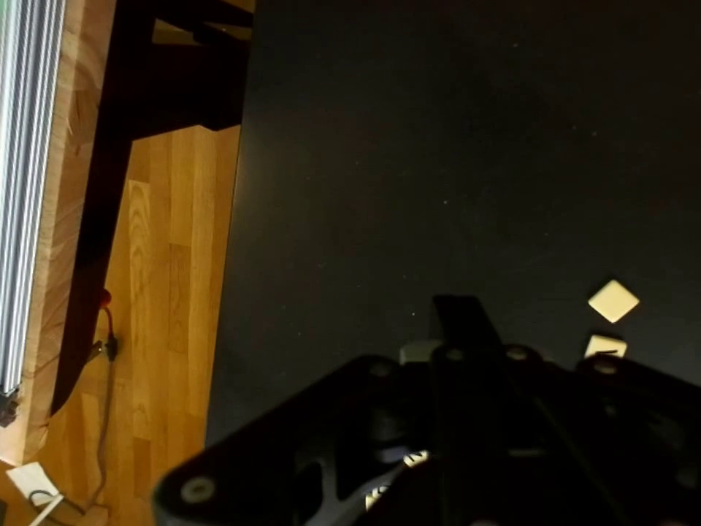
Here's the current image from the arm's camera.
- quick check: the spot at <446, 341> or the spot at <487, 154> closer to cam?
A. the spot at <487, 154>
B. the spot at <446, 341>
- B.
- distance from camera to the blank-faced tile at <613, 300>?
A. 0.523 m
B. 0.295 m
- B.
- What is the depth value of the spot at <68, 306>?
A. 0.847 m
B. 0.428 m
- B.
